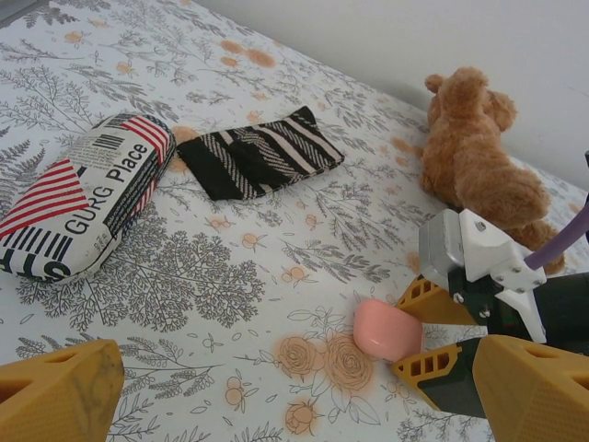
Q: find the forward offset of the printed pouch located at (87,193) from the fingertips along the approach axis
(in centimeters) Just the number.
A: 14.5
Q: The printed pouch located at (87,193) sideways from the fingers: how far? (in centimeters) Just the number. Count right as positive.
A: -13.3
